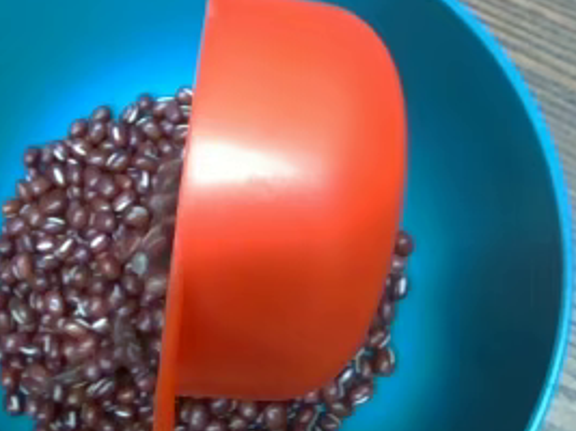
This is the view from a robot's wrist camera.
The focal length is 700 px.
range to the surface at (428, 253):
20.4 centimeters
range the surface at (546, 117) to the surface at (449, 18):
11.9 centimeters
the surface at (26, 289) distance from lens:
19.7 centimeters
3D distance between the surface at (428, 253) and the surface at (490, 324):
3.8 centimeters
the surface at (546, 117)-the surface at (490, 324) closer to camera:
The surface at (490, 324)
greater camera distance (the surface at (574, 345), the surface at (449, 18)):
The surface at (574, 345)
